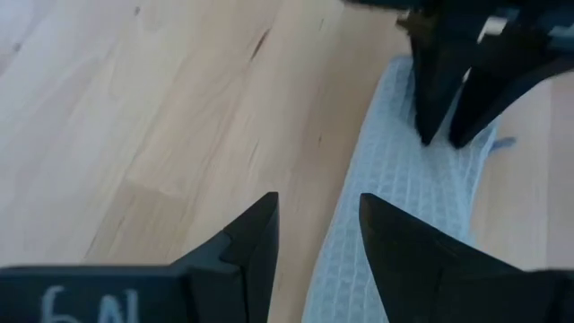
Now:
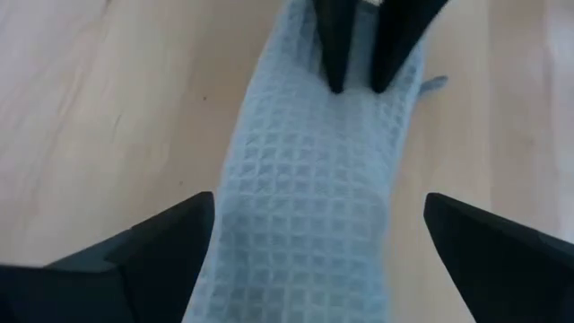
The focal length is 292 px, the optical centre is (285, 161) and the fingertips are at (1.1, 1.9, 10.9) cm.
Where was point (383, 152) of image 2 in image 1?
[462, 198]
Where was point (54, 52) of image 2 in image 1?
[214, 91]
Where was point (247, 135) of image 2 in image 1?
[359, 171]
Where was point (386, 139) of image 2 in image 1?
[462, 186]
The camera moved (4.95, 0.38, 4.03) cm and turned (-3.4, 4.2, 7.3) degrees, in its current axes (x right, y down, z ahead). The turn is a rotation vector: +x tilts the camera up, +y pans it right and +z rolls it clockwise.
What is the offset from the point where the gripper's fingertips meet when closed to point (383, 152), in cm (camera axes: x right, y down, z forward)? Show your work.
In image 1: (462, 198)
Lens distortion: small
With the camera's turn undone = (462, 198) rotated by (3.4, -4.2, -7.3) degrees = (435, 159)
Shift in x = 435 - 383 = 52 px
Pixels from centre = 435 - 285 = 150 px
Depth = (focal length * move right - pixels from centre * move ahead) / shift = (292 * 4.95 - 150 * 4.03) / 52 = (1445.4 - 604.5) / 52 = 840.9 / 52 = 16.2 cm
Right of the camera = (x - centre x) * depth / focal length = (383 - 285) * 16.2 / 292 = 5.4 cm
Down from the camera = (y - centre y) * depth / focal length = (152 - 161) * 16.2 / 292 = -0.5 cm
Offset = (right, down, depth) - fingertips = (5.4, -0.5, 16.2) - (1.1, 1.9, 10.9) = (4.3, -2.4, 5.3) cm
Between the fingers? no
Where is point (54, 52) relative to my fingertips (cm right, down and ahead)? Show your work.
In image 1: (214, 91)
Lens distortion: small
With the camera's turn undone = (214, 91) rotated by (3.4, -4.2, -7.3) degrees = (180, 82)
Shift in x = 180 - 54 = 126 px
Pixels from centre = 180 - 285 = -105 px
Depth = (focal length * move right - pixels from centre * move ahead) / shift = (292 * 4.95 - (-105) * 4.03) / 126 = (1445.4 - (-423.15)) / 126 = 1868.55 / 126 = 14.8 cm
Right of the camera ~ -11.9 cm
Down from the camera ~ -5.6 cm
Offset = (right, down, depth) - fingertips = (-11.9, -5.6, 14.8) - (1.1, 1.9, 10.9) = (-13.0, -7.5, 3.9) cm
Between the fingers? no
